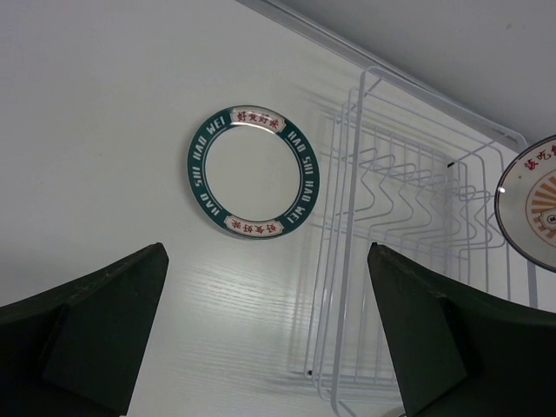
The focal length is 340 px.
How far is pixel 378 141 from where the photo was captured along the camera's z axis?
21.78 inches

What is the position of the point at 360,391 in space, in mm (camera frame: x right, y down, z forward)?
(105, 244, 451)

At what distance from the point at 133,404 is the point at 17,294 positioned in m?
0.158

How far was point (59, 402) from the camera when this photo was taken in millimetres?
77

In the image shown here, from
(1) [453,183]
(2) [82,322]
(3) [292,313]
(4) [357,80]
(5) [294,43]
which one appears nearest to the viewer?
(2) [82,322]

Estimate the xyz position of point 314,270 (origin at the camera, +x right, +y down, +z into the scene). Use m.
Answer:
(0.044, 0.083, 0.460)

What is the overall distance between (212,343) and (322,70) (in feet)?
1.394

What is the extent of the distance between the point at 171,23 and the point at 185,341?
0.403 meters

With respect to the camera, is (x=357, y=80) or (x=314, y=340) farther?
(x=357, y=80)

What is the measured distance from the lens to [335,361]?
1.450ft

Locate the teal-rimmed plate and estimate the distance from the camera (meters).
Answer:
(253,171), 0.450 meters

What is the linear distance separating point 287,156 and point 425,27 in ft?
1.075

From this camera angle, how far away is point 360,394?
45.1 centimetres

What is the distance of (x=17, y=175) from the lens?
345mm

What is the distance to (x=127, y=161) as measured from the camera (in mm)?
391

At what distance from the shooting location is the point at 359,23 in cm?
56.5

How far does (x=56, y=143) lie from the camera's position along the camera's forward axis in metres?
0.365

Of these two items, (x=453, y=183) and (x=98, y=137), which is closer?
(x=98, y=137)
